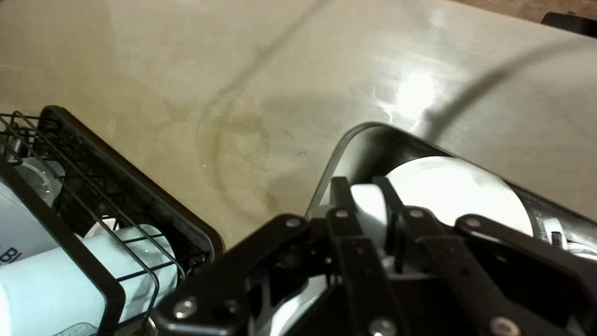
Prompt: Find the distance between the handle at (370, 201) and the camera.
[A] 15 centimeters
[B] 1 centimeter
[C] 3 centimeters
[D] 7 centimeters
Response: A

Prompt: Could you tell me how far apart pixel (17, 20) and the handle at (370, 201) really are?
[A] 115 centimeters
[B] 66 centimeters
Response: B

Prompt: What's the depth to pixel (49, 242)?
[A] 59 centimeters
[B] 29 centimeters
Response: B

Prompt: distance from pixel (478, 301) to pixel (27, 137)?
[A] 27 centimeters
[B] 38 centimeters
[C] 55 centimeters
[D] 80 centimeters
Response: C

